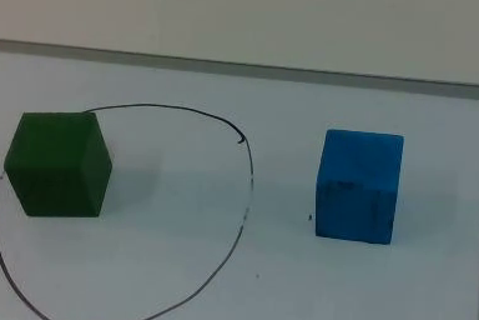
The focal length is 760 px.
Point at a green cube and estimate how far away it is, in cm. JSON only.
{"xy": [56, 166], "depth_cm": 46.7}
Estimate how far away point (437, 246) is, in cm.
47.5
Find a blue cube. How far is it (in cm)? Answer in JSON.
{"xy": [362, 161], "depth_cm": 45.3}
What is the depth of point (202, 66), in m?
0.610
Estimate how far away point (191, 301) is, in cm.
45.7
